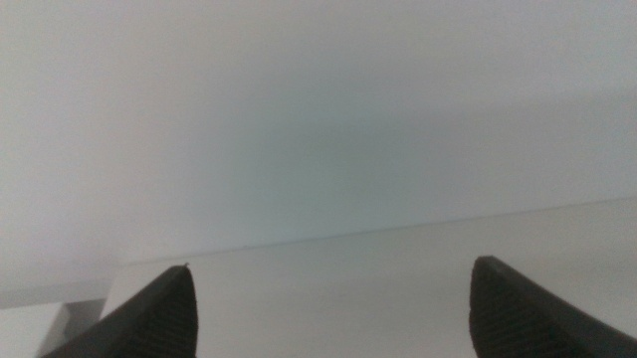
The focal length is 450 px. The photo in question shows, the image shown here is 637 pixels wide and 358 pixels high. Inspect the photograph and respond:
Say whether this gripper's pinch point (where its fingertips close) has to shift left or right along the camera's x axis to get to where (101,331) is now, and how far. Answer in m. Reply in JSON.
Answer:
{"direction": "left", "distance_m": 0.045}

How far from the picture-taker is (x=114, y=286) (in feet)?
2.033

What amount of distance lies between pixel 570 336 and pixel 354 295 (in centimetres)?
50.3

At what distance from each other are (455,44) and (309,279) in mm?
352

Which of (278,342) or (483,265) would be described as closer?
(483,265)

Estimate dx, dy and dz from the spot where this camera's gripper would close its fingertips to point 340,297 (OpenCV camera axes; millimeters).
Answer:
(18, 118, 447)

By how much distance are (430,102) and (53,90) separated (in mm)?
456

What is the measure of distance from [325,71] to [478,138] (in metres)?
0.232

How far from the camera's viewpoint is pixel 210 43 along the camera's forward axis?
20.52 inches

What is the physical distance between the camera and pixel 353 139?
0.599 meters

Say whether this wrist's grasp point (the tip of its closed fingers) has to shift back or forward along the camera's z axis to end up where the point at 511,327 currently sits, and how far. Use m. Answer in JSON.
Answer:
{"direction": "back", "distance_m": 0.022}

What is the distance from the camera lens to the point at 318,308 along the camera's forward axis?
0.551m

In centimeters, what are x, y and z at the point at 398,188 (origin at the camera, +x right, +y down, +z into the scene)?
(10.8, 1.0, 64.5)

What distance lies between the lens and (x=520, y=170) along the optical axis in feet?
2.142

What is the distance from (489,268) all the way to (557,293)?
1.681ft

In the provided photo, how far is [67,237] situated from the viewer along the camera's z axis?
2.035 ft

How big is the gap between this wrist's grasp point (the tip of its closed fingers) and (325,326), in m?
0.428

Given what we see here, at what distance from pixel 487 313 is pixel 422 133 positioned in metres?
0.514

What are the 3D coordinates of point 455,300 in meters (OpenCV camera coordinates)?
(0.160, 0.146, 0.550)

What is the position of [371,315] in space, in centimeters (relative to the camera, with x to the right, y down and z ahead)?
(5.7, 16.0, 53.6)

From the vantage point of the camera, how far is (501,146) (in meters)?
0.627

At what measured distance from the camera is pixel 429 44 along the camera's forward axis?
546 millimetres

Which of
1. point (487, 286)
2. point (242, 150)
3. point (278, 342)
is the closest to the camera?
point (487, 286)

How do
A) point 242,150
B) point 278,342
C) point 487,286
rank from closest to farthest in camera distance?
point 487,286 < point 278,342 < point 242,150

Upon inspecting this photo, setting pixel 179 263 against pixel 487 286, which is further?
pixel 179 263

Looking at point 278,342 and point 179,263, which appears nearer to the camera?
point 278,342

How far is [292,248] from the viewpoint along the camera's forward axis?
0.664m
